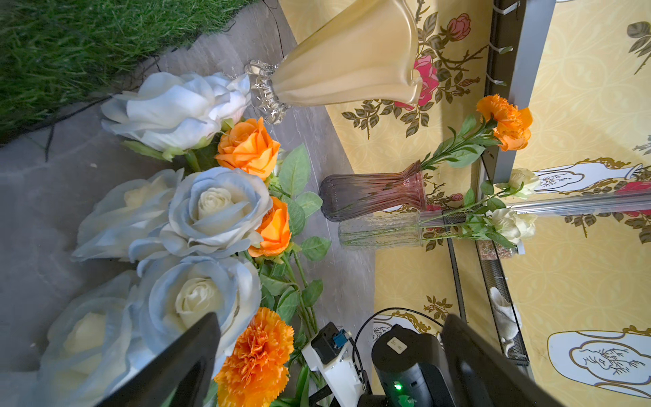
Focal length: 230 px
From this vantage point, how far off is the spot at (321, 128) in m? Digits only.
0.579
From the spot at (365, 247), how far is the spot at (330, 273) in m? Digits only.
0.114
does the spot at (314, 50) sit further than 0.17 metres away from the lens
Answer yes or no.
yes
Which is at less depth: the spot at (507, 226) or the spot at (90, 249)?
spot at (90, 249)
Need the farther of the spot at (365, 247) and the spot at (111, 382) from the camera.
spot at (365, 247)
the depth at the spot at (330, 273) in m? Digits only.
0.511
What's the straight distance from the spot at (90, 249) over to the spot at (111, 382) in m? Digits only.
0.071
